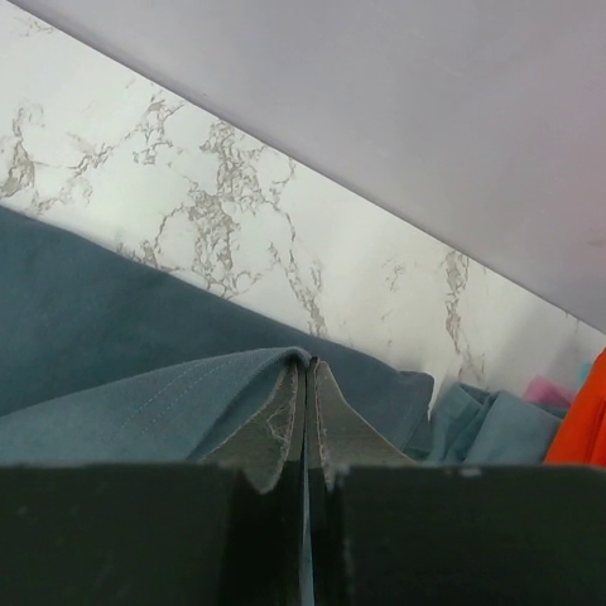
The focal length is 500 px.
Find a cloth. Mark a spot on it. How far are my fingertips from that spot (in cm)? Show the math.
Where the fingertips would meet: at (307, 373), depth: about 14.9 cm
Cloth: at (482, 428), depth: about 27.3 cm
Ahead = object depth - fingertip depth = 27.3 - 14.9 = 12.4 cm
Right of the fingertips: about 9.6 cm
Down from the fingertips: about 4.8 cm
Total distance = sqrt(ahead^2 + right^2 + down^2) = sqrt(12.4^2 + 9.6^2 + 4.8^2) = 16.4 cm
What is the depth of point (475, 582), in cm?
2.9
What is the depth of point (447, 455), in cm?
28.7
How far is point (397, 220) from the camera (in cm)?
32.0
